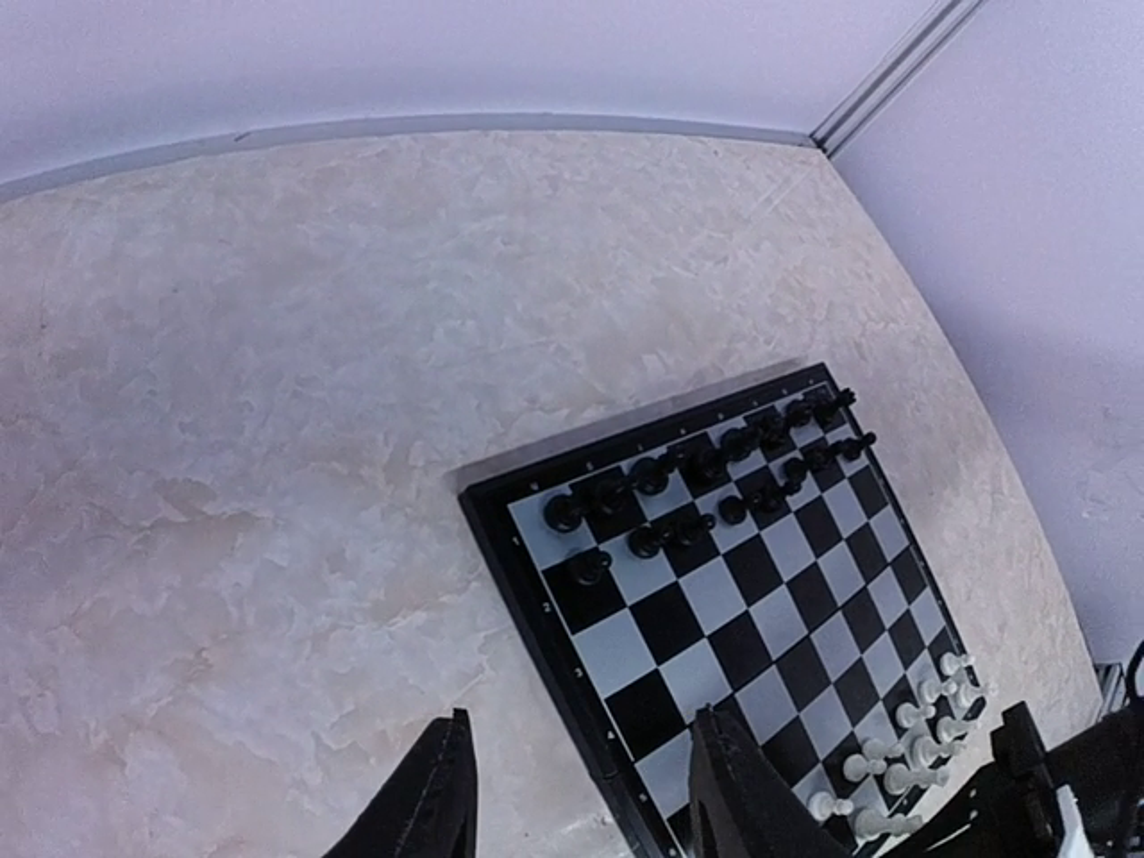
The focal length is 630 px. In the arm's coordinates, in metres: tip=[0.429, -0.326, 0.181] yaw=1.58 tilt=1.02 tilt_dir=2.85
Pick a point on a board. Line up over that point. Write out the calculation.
Board: pixel (799, 621)
Spot straight below the gripper: (404, 738)
Offset right in the image: about 0.203 m
Offset up in the image: about 0.057 m
Image right, in the arm's axes = (cos(yaw), sin(yaw)) = (cos(1.58), sin(1.58)) = (-0.009, 1.000)
Image up, in the arm's axes = (-sin(yaw), cos(yaw)) = (-1.000, -0.009)
Move = offset right * image right + offset up * image up = 0.203 * (-0.009, 1.000) + 0.057 * (-1.000, -0.009) = (-0.059, 0.202) m
New position = tip + move = (0.429, -0.326) + (-0.059, 0.202) = (0.370, -0.124) m
Length of the move = sqrt((-0.059)^2 + 0.202^2) = 0.210 m
Lined up to begin with (within 0.02 m)? 0.210 >= 0.02, so no
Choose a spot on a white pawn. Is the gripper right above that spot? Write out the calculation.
White pawn: pixel (835, 808)
Spot straight below the gripper: (404, 738)
Offset right in the image: about 0.218 m
Offset up in the image: about -0.049 m
Image right, in the arm's axes = (cos(yaw), sin(yaw)) = (cos(1.58), sin(1.58)) = (-0.009, 1.000)
Image up, in the arm's axes = (-sin(yaw), cos(yaw)) = (-1.000, -0.009)
Move = offset right * image right + offset up * image up = 0.218 * (-0.009, 1.000) + (-0.049) * (-1.000, -0.009) = (0.047, 0.218) m
New position = tip + move = (0.429, -0.326) + (0.047, 0.218) = (0.476, -0.108) m
Length of the move = sqrt(0.047^2 + 0.218^2) = 0.223 m
Lined up (within 0.02 m)? 0.223 >= 0.02, so no
